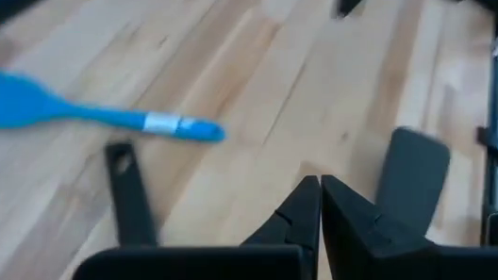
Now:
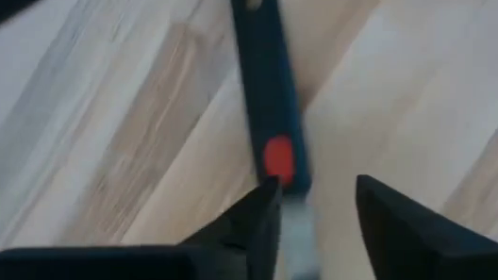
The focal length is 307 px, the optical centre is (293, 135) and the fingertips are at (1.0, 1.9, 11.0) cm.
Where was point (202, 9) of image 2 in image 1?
[85, 175]
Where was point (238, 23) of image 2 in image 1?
[112, 180]
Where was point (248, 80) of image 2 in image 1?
[120, 215]
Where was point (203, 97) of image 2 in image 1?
[84, 231]
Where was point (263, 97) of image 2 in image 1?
[130, 224]
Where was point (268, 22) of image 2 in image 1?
[132, 180]
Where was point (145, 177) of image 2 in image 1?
out of view
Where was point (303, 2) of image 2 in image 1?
[154, 165]
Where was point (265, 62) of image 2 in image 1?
[131, 203]
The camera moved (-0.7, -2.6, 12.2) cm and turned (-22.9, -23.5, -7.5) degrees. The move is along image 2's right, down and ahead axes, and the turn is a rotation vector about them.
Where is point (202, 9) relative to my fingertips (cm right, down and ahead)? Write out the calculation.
In image 1: (85, 175)
Lens distortion: small, but the shift is too small to rely on once the turn is undone
Estimated depth ≈ 15.6 cm
Right of the camera = (x - centre x) * depth / focal length = (202 - 293) * 15.6 / 307 = -4.6 cm
Down from the camera = (y - centre y) * depth / focal length = (9 - 135) * 15.6 / 307 = -6.4 cm
From the fingertips = (right, down, depth) - fingertips = (-4.6, -6.4, 15.6) - (1.0, 1.9, 11.0) = (-5.6, -8.3, 4.6) cm
If I closed now, would that point be between the fingertips? no
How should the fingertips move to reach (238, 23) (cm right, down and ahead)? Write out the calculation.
In image 1: (112, 180)
Lens distortion: small, but the shift is too small to rely on once the turn is undone
Estimated depth ≈ 14.1 cm
Right of the camera = (x - centre x) * depth / focal length = (238 - 293) * 14.1 / 307 = -2.5 cm
Down from the camera = (y - centre y) * depth / focal length = (23 - 135) * 14.1 / 307 = -5.1 cm
From the fingertips = (right, down, depth) - fingertips = (-2.5, -5.1, 14.1) - (1.0, 1.9, 11.0) = (-3.5, -7.0, 3.1) cm
If I closed now, would that point be between the fingertips? no
